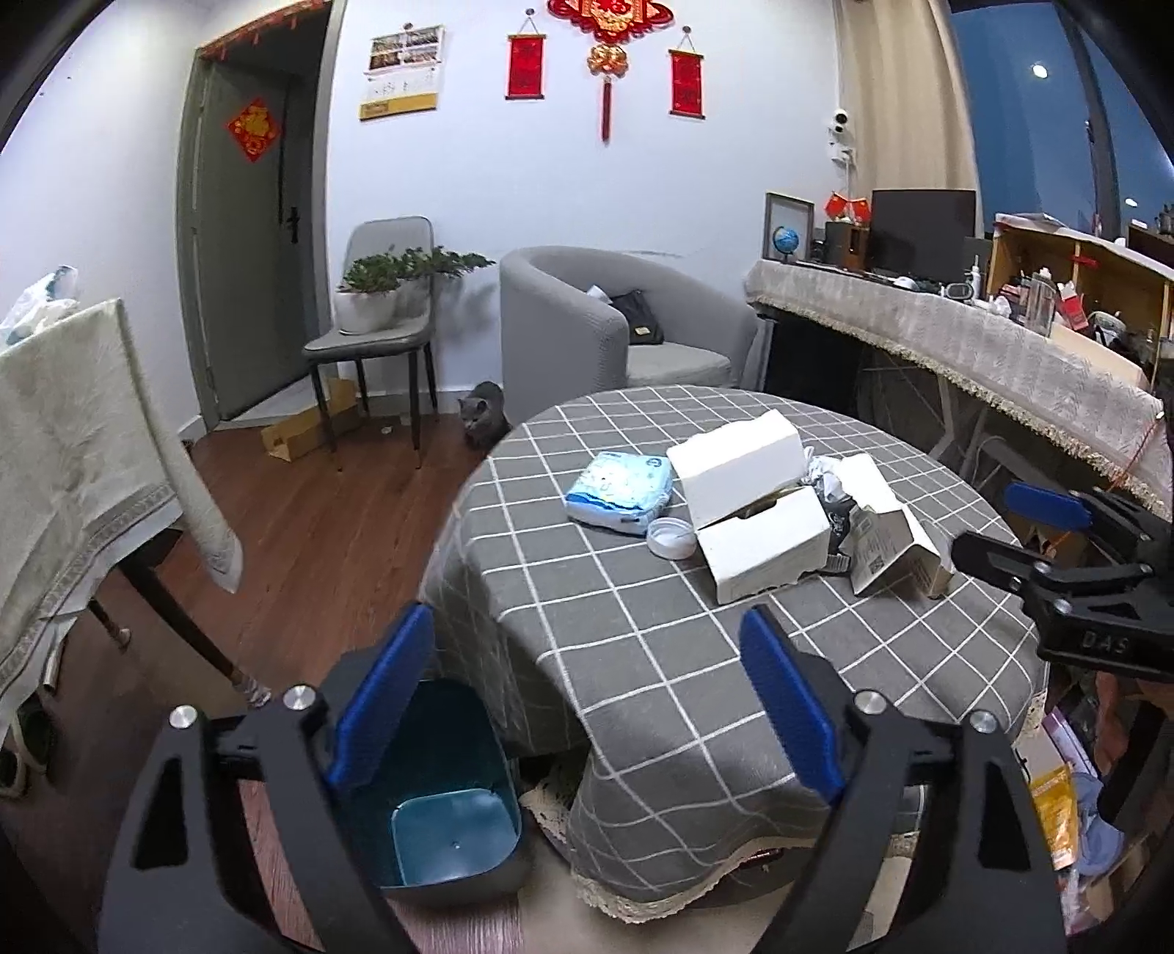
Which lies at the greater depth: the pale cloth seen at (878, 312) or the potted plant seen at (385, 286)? The potted plant.
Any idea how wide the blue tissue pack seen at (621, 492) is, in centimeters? About 6.2 cm.
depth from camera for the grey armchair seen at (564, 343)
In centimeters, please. About 104.3 cm.
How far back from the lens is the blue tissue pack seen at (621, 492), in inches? About 11.6 in.
